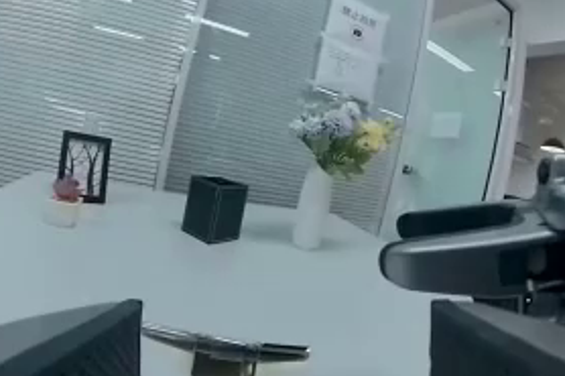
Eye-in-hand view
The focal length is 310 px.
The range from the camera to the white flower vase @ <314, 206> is 65.9 cm.
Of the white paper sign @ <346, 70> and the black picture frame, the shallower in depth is the black picture frame.
